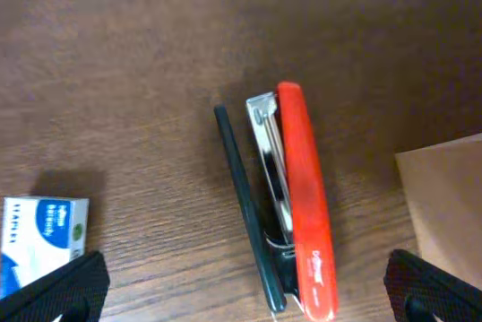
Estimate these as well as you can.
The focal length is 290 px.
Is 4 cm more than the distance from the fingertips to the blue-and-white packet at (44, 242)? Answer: no
